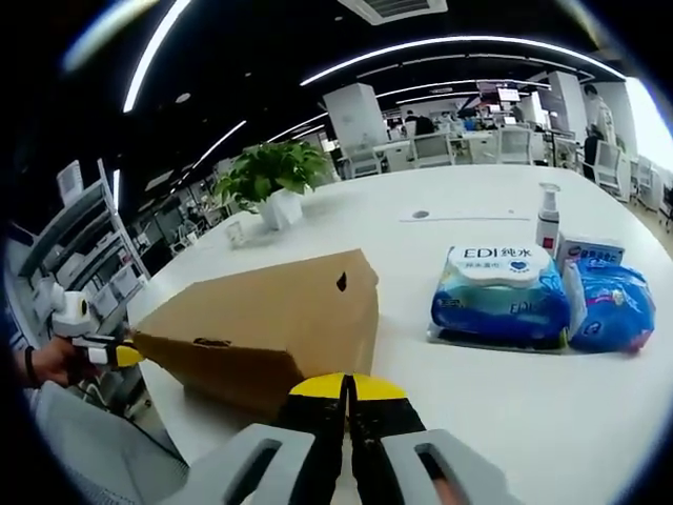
In the depth comparison of the spot at (196, 253) and the spot at (517, 328), the closer one is the spot at (517, 328).
The range from the camera to the spot at (442, 123) is 4067 millimeters.
Of the spot at (333, 115) and the spot at (161, 294), the more distant from the viewpoint is the spot at (333, 115).
The spot at (465, 387) is at a depth of 155 millimeters.
